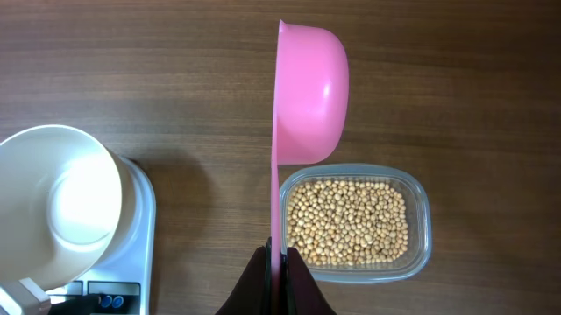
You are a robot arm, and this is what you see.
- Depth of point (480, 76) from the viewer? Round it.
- 40 cm.
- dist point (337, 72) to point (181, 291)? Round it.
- 35 cm.
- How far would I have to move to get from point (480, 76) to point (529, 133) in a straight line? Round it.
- 10 cm.
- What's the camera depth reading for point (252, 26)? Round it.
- 43 cm.
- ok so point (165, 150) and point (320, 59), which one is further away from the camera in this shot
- Point (165, 150).
